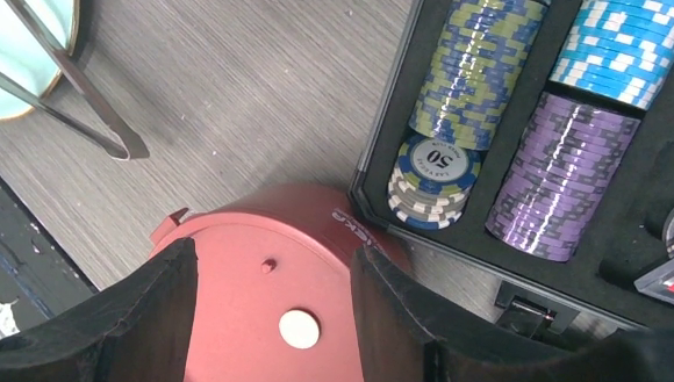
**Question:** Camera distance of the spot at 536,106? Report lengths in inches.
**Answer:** 9.2

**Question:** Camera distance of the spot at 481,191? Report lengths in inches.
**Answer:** 9.9

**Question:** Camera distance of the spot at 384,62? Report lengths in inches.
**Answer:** 11.9

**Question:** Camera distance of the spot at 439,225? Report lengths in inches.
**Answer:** 10.0

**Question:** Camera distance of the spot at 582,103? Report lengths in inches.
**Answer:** 8.5

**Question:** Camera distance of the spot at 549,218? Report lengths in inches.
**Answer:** 9.0

